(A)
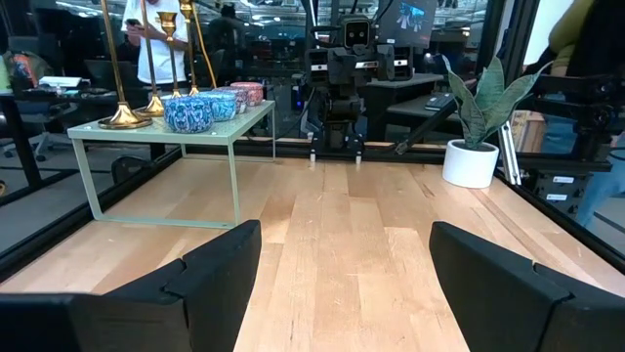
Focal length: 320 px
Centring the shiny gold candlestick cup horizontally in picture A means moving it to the right.
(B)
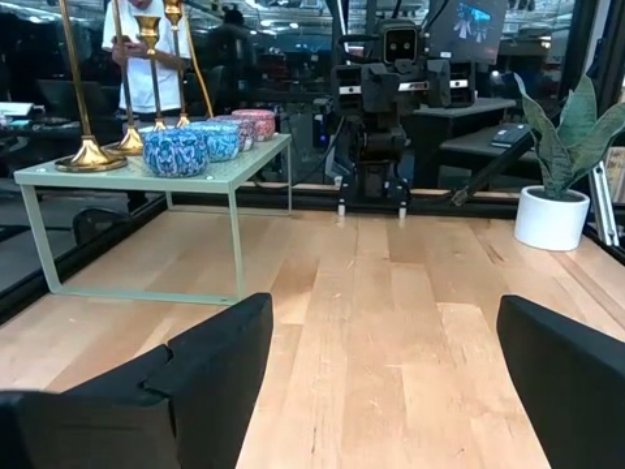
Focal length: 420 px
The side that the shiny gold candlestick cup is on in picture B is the left.
